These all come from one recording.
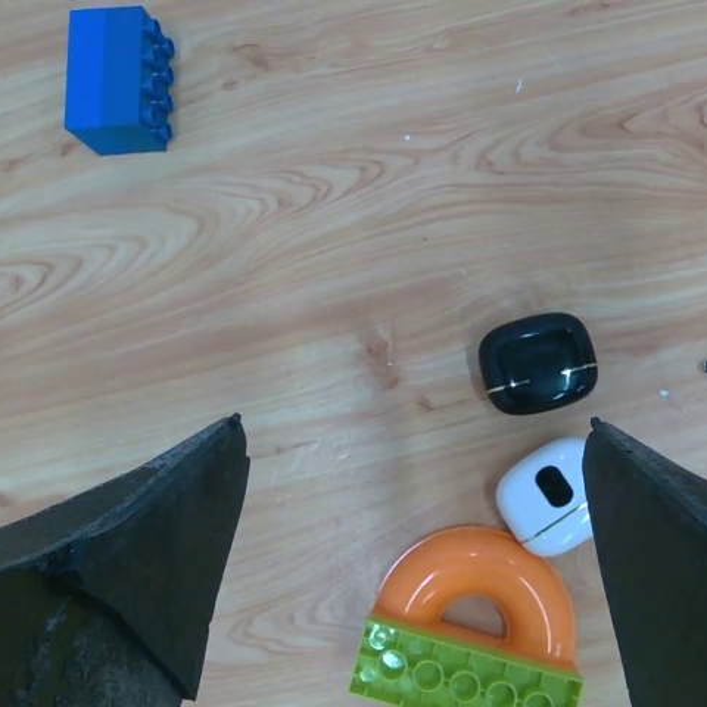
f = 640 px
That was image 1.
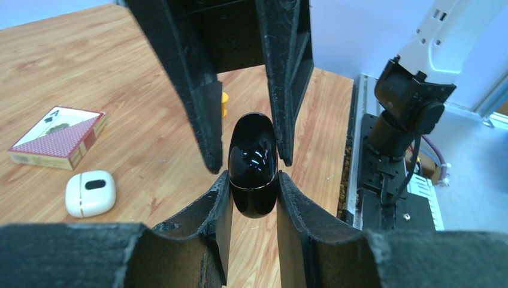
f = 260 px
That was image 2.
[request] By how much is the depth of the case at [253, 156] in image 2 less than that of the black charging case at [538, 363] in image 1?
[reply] 0.174 meters
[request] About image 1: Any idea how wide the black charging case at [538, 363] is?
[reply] about 0.053 meters
